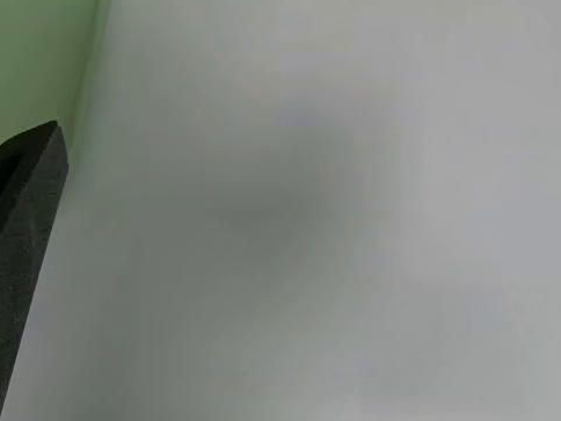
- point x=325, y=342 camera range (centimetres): 28.2
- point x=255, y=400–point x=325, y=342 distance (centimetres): 3.3
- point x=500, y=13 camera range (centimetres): 30.3
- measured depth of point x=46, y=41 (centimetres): 29.7
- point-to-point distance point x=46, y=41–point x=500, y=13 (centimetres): 18.3
